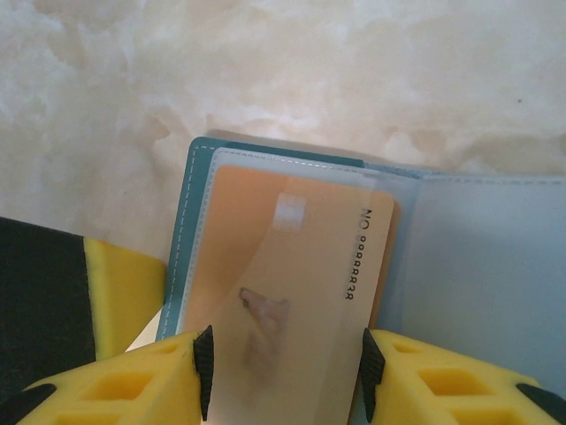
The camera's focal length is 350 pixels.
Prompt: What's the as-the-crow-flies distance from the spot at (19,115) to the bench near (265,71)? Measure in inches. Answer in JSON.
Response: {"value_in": 4.9}

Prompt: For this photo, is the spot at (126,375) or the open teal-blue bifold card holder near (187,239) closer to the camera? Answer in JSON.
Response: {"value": "spot at (126,375)"}

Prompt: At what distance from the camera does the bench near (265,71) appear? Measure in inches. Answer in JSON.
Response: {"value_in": 4.7}

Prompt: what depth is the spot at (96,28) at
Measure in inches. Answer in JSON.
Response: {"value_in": 5.8}

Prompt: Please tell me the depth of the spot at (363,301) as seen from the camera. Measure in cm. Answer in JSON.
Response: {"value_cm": 9.1}

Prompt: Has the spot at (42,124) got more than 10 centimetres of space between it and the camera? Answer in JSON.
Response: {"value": true}

